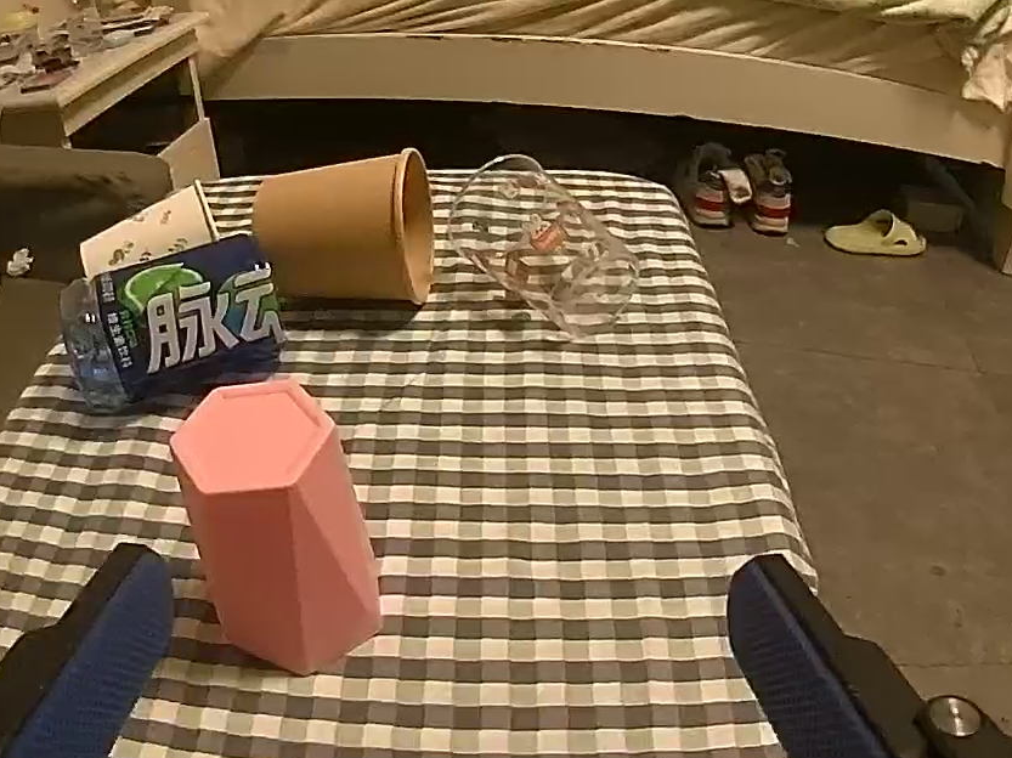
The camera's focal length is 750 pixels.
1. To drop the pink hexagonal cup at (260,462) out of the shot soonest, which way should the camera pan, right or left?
right
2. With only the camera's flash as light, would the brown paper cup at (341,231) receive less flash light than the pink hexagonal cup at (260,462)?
yes
